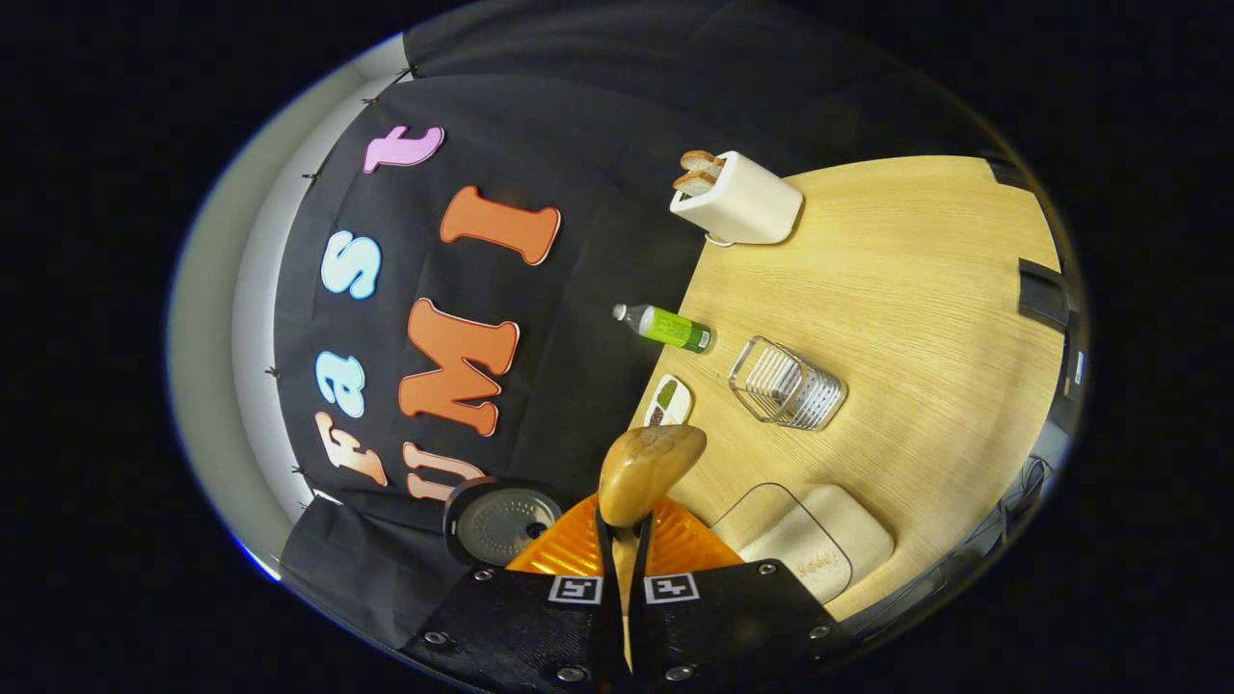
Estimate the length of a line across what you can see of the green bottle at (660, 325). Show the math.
Actual size ~ 19.0 cm
Edges: (613, 310), (710, 342)
Size in the image = sqrt((710 - 613)**2 + (342 - 310)**2) = 102 px
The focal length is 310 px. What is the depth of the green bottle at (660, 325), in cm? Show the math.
Depth = focal length * actual size / size in the image = 310 * 19.0 / 102 = 57.7 cm
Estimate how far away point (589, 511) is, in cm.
11.4
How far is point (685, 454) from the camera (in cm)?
10.3
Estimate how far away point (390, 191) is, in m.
0.529
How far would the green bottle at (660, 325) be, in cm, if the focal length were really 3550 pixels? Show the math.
Depth = focal length * actual size / size in the image = 3550 * 19.0 / 102 = 661.3 cm
